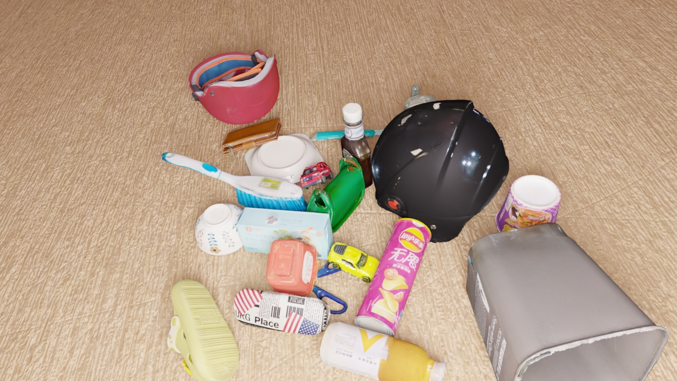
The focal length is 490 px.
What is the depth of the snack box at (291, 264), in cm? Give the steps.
Edges: (292, 239), (292, 294)
True size across the line of sight ≈ 9.6 cm
Size in the image = 294 - 239 = 55 px
Distance from the camera = focal length * true size / size in the image = 490 * 9.6 / 55 = 85.5 cm
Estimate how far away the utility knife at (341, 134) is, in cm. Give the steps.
Edges: (311, 137), (382, 131)
True size across the line of sight ≈ 16.5 cm
Size in the image = sqrt((382 - 311)^2 + (137 - 131)^2) = 71 px
Distance from the camera = focal length * true size / size in the image = 490 * 16.5 / 71 = 113.9 cm
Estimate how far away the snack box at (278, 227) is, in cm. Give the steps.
Edges: (237, 227), (333, 237)
True size across the line of sight ≈ 18.2 cm
Size in the image = sqrt((333 - 237)^2 + (237 - 227)^2) = 97 px
Distance from the camera = focal length * true size / size in the image = 490 * 18.2 / 97 = 91.9 cm
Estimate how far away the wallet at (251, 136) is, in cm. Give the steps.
Edges: (222, 145), (281, 127)
True size across the line of sight ≈ 14.2 cm
Size in the image = sqrt((281 - 222)^2 + (145 - 127)^2) = 62 px
Distance from the camera = focal length * true size / size in the image = 490 * 14.2 / 62 = 112.2 cm
